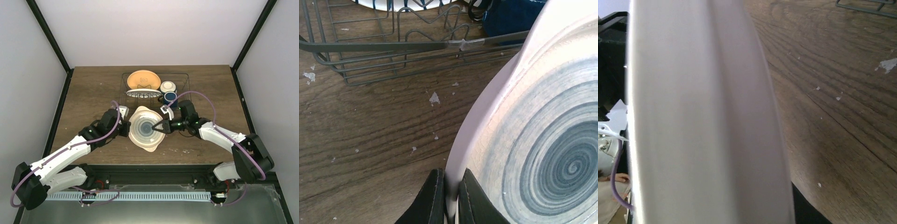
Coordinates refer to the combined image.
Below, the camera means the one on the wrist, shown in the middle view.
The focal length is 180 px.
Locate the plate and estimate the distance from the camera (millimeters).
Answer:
(542, 153), 120 millimeters

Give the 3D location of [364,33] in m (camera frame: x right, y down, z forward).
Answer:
(-0.130, -0.121, 0.274)

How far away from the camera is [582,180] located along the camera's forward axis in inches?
5.39

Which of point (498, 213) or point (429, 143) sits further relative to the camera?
point (429, 143)

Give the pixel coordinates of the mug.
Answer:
[509, 16]

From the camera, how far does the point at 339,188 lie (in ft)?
0.669

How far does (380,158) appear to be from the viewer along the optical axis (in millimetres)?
225

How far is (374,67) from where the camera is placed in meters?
0.260

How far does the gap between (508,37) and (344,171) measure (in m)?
0.239

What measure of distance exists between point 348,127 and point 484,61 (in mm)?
232

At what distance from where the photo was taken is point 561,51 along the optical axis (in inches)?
4.30

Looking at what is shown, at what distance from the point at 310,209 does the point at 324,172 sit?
0.124ft

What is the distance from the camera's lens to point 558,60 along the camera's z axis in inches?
4.37

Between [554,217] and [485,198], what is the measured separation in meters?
0.108

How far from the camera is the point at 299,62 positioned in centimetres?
23.6

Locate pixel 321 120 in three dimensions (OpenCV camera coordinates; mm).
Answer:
(-158, 9, 221)

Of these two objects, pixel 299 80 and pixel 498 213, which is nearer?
pixel 498 213

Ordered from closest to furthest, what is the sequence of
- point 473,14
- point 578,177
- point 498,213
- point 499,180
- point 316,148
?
point 498,213 < point 499,180 < point 578,177 < point 316,148 < point 473,14

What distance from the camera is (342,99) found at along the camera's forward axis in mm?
235
